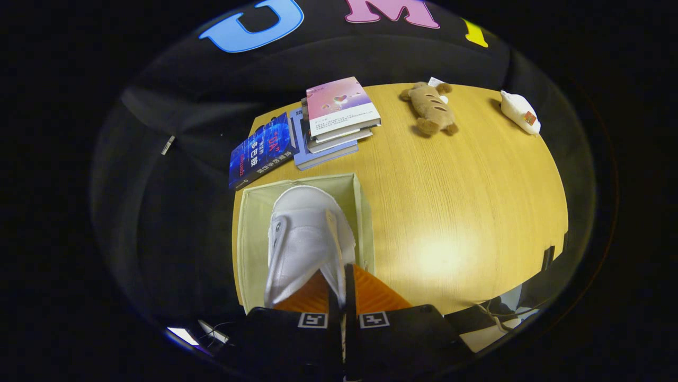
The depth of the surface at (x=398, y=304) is 8 centimetres.
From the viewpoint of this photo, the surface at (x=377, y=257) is 35 centimetres away.
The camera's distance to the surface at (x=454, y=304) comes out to 25 centimetres.
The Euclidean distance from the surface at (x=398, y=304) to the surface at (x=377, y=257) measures 28 centimetres.
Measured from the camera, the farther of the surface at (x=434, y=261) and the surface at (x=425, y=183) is the surface at (x=425, y=183).
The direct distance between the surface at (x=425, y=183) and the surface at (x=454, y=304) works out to 34 centimetres.
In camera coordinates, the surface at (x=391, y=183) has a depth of 39 centimetres.
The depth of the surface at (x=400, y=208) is 36 centimetres.
